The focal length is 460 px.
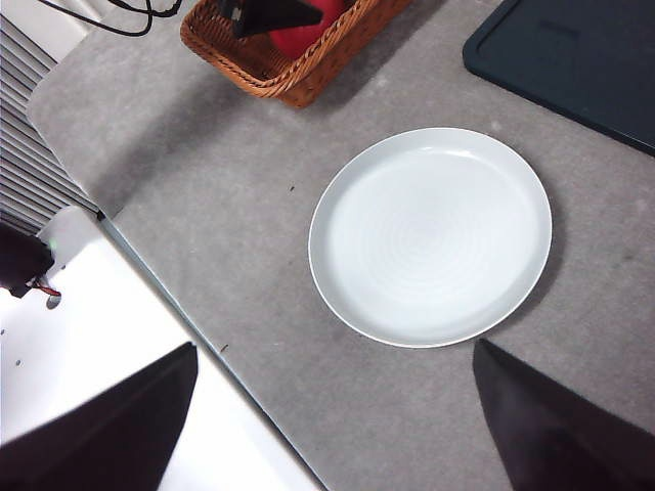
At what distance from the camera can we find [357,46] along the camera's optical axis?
46.7 centimetres

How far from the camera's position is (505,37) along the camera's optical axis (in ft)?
1.368

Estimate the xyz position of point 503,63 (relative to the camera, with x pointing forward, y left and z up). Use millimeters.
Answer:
(406, -147, 158)

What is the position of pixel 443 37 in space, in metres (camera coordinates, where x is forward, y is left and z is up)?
(0.447, -0.104, 0.200)

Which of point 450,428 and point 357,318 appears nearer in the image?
point 450,428

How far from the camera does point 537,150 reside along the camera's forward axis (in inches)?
14.46

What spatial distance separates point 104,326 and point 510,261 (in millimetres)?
376

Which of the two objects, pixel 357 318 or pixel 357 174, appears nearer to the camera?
pixel 357 318

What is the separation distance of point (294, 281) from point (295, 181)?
103 millimetres

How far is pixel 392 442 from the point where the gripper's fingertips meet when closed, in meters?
0.228

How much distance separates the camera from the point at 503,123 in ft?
1.273

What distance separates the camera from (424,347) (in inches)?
12.76

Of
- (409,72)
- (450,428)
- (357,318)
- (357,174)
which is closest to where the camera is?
(450,428)

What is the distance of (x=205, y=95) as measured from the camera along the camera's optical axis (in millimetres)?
540

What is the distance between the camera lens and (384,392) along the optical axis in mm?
335

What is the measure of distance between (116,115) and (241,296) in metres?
0.334

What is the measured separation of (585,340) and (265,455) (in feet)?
0.789

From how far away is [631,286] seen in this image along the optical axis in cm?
30.6

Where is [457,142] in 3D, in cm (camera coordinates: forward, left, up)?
(38.1, -10.1, 8.4)

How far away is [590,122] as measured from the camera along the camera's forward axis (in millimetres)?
356

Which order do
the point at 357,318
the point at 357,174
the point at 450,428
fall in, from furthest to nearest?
the point at 357,174 > the point at 357,318 > the point at 450,428

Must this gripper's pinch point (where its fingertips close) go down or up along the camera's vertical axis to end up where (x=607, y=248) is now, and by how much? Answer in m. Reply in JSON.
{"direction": "up", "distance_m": 0.027}

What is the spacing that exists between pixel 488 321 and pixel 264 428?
187 mm

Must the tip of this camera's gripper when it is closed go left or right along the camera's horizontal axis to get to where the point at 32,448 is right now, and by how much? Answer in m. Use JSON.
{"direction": "left", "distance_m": 0.050}

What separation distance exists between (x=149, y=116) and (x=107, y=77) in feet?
0.420

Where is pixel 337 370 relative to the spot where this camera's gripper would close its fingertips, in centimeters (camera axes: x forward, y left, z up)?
(23.0, 0.0, -6.7)
